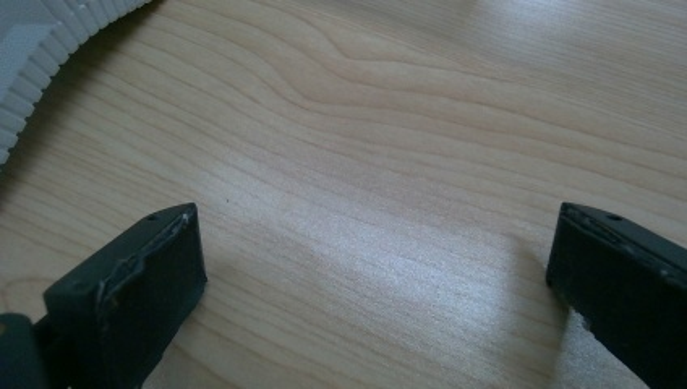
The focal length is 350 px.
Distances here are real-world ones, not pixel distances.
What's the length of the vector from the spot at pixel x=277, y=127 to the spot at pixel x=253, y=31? About 0.050 m
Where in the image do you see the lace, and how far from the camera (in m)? I can't tell, because I don't see any lace.
